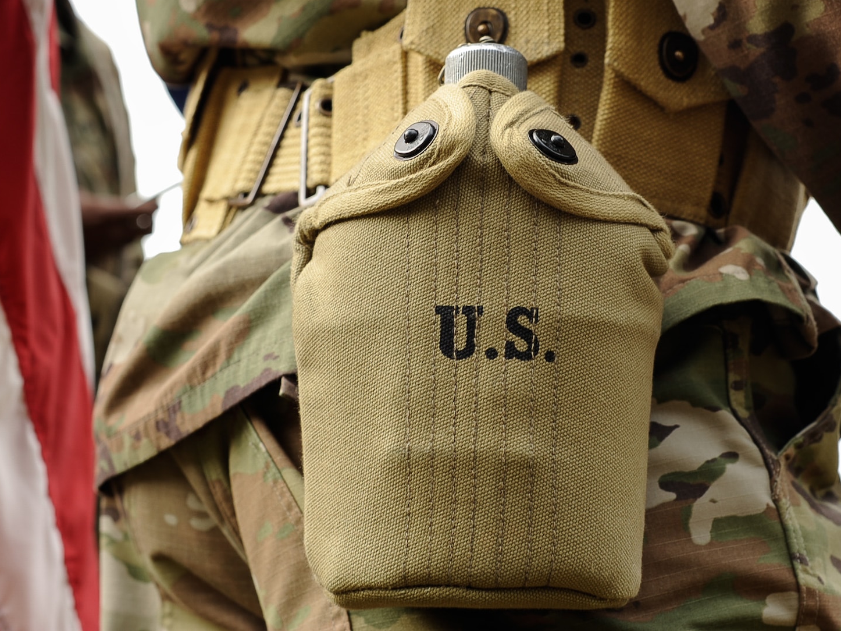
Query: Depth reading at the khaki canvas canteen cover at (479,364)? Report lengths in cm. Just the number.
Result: 72.1
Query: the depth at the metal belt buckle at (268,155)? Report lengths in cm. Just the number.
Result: 92.9
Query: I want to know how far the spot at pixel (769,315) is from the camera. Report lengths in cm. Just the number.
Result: 83.4
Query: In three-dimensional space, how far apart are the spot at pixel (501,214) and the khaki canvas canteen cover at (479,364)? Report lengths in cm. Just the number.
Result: 6.2
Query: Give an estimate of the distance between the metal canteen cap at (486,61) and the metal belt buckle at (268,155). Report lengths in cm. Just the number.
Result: 18.2
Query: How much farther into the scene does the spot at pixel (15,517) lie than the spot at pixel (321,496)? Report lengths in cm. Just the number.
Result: 39.5
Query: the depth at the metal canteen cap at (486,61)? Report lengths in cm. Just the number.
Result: 79.3
